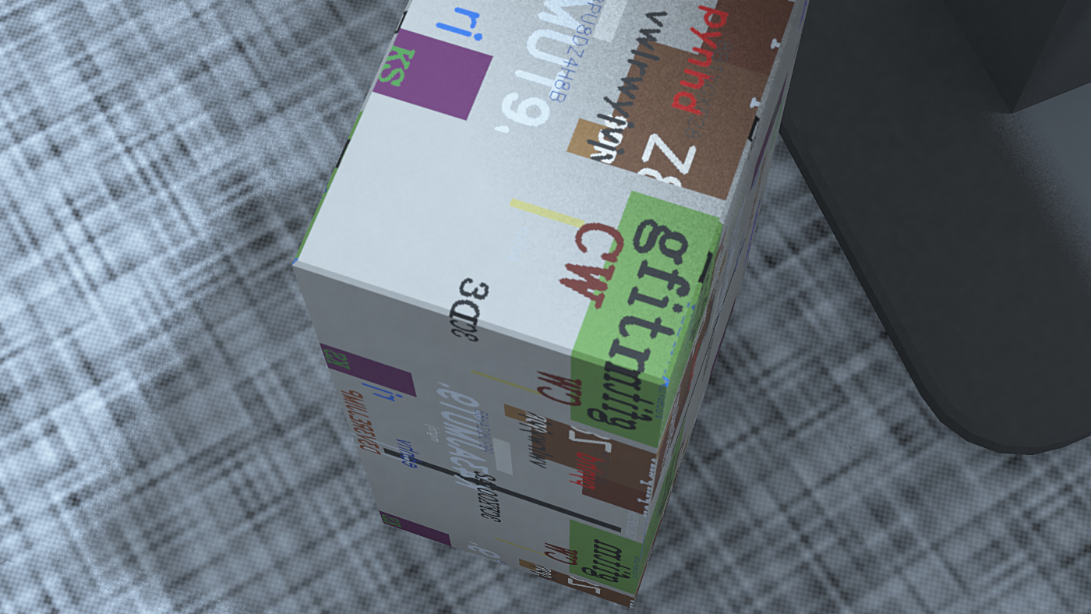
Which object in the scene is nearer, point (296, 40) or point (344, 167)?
point (344, 167)

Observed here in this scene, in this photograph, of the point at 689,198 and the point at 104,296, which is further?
the point at 104,296

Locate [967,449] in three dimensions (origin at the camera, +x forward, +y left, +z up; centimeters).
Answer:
(43.2, -10.3, -3.5)

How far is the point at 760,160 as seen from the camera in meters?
0.34

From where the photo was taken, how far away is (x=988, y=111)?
0.46 meters

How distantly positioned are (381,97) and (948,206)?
0.654 feet

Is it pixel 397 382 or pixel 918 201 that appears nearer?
pixel 397 382

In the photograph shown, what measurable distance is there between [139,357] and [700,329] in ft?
0.59

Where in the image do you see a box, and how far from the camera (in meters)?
(545,264), 0.282 meters

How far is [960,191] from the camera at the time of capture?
44.8cm

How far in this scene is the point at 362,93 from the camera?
472 millimetres

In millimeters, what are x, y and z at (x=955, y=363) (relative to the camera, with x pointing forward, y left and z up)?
(430, -100, -14)

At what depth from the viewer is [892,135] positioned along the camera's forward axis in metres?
0.45

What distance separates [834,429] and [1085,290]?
0.234 feet

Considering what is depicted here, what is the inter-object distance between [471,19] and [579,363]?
0.209 ft

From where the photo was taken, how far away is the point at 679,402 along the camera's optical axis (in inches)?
12.99

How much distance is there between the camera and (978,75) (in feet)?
1.51

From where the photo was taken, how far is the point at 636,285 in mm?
281
